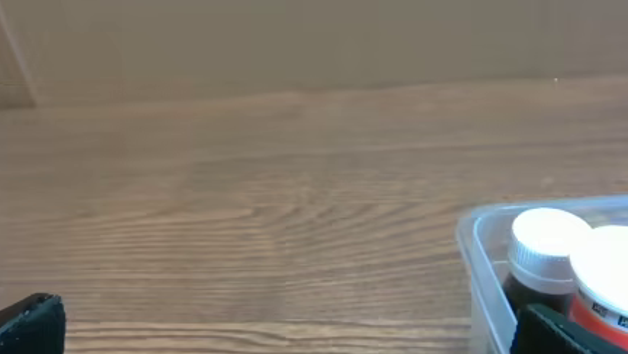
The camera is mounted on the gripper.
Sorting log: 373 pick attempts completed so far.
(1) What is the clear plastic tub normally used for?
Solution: Holding or storing items
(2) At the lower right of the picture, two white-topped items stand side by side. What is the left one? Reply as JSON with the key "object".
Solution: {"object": "dark bottle with a white cap"}
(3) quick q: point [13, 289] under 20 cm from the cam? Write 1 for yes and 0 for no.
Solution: 0
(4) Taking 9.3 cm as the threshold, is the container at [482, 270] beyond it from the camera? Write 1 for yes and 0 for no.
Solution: 1
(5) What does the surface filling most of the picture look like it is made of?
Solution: Brown grained wood
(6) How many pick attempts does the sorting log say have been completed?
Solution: The log says 373 pick attempts have been completed.
